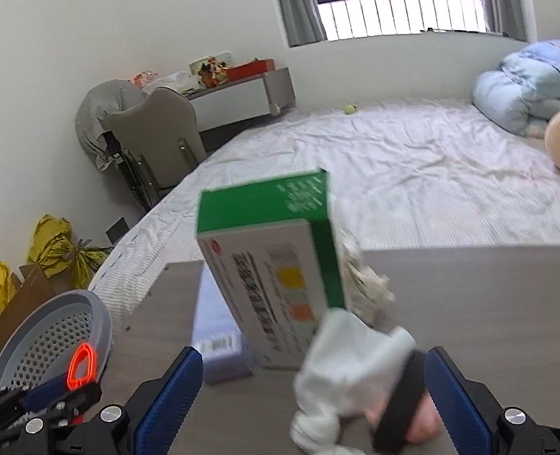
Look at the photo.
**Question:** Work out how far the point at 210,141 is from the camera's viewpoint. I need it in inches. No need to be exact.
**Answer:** Approx. 61 inches.

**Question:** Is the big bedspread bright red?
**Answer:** No, the big bedspread is white.

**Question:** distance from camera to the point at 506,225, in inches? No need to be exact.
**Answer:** Approx. 16 inches.

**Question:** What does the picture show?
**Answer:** A robot gripper's view of a room, with a box and some small items on a dark surface in front, and a large bed, a chair and a window behind.

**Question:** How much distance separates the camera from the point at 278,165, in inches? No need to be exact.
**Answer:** Approx. 35 inches.

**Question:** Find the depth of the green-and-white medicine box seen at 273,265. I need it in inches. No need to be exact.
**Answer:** Approx. 7 inches.

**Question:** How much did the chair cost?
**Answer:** I can't tell the chair's price from the photo.

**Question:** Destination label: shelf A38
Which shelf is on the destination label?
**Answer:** Shelf A38.

